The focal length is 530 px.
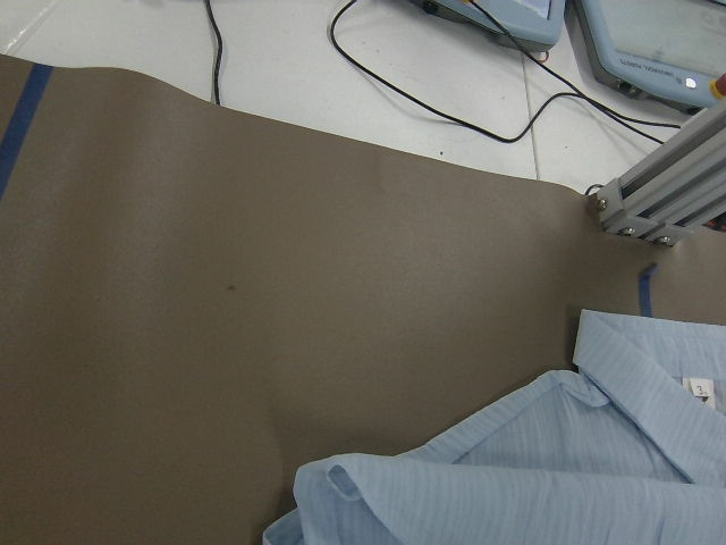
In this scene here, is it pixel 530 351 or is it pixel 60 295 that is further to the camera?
pixel 530 351

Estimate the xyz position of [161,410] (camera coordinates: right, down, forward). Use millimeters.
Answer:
(-93, 62, 242)

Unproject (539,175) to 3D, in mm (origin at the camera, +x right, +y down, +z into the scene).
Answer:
(180, -103, 542)

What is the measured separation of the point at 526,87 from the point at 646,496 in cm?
44.5

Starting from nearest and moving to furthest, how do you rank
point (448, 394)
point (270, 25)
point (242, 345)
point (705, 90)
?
point (242, 345), point (448, 394), point (270, 25), point (705, 90)

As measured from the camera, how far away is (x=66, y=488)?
21.8cm

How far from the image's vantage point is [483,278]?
1.088ft

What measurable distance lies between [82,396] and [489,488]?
20.3 centimetres

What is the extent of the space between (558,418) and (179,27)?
17.52 inches

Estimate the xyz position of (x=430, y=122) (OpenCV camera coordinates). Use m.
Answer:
(0.066, -0.152, 0.523)

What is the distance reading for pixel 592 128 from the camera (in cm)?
59.8

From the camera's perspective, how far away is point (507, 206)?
1.187 feet

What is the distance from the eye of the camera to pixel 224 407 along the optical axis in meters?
0.252

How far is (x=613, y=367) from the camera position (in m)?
0.325

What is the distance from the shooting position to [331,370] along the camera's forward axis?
276mm

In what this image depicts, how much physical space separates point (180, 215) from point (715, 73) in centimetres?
71.2

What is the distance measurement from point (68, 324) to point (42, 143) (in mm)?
102

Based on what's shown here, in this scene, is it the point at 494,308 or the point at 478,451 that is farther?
the point at 494,308

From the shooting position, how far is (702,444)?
0.330 m

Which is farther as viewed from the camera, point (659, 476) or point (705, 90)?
point (705, 90)

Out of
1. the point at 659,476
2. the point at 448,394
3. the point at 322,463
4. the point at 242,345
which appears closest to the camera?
the point at 322,463

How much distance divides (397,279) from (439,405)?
76mm

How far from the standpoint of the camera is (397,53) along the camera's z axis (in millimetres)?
548
